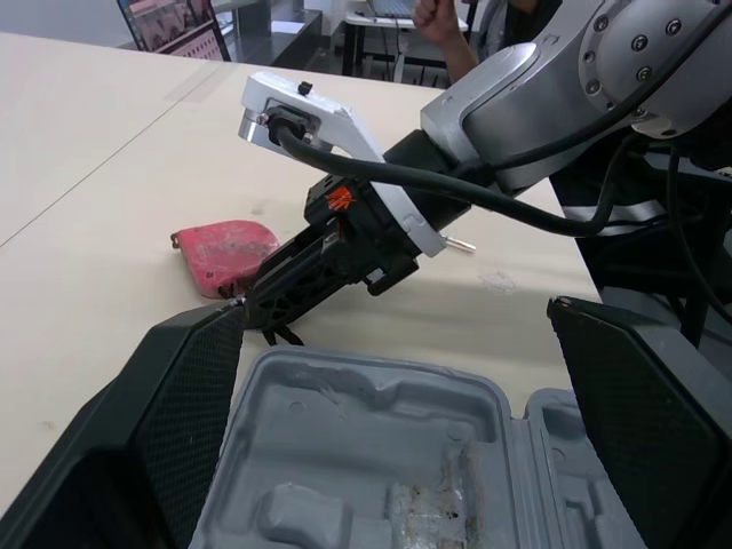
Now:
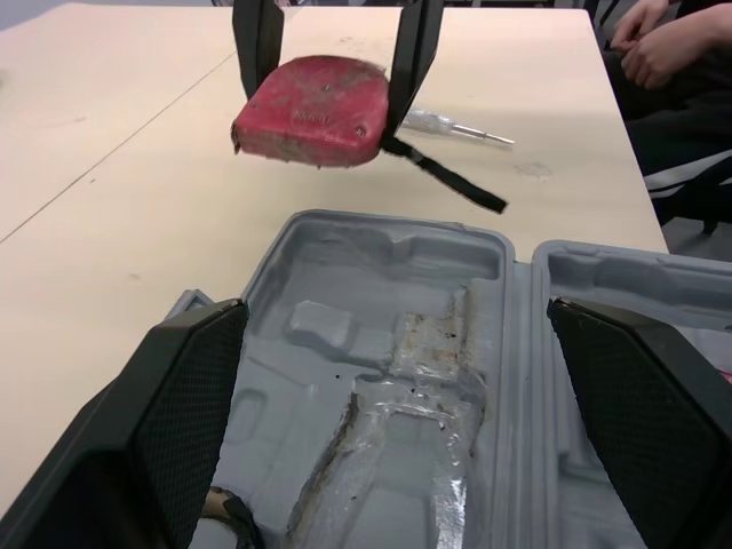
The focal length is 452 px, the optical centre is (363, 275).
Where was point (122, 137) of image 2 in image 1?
[23, 212]
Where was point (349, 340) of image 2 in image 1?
[343, 537]
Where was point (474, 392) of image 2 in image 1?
out of view
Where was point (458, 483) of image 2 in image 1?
out of view
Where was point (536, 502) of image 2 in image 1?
out of view
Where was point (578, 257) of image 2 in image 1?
[570, 410]
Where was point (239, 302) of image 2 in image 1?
on the gripper
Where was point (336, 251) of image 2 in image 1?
[308, 393]
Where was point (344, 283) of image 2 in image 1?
[320, 437]
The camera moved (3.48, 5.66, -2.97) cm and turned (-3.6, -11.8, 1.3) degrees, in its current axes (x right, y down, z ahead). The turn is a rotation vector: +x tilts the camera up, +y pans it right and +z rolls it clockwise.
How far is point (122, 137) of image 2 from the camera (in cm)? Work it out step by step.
In image 1: (23, 212)
Lens distortion: small
With the camera's turn undone = (23, 212) rotated by (3.6, 11.8, -1.3) degrees = (147, 198)
Parallax in y = 198 − 137 = 61 px
Pixels from centre = 198 − 275 = -77 px
Depth = (focal length × move down − pixels from centre × move ahead) ÷ parallax = (452 × 5.66 − (-77) × (-2.97)) ÷ 61 = (2558.32 − 228.69) ÷ 61 = 2329.63 ÷ 61 = 38.2 cm
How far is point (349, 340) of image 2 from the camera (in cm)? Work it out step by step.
In image 1: (343, 537)
Lens distortion: small
With the camera's turn undone = (343, 537) rotated by (3.6, 11.8, -1.3) degrees = (441, 503)
Parallax in y = 503 − 340 = 163 px
Pixels from centre = 503 − 275 = 228 px
Depth = (focal length × move down − pixels from centre × move ahead) ÷ parallax = (452 × 5.66 − 228 × (-2.97)) ÷ 163 = (2558.32 − (-677.16)) ÷ 163 = 3235.48 ÷ 163 = 19.8 cm
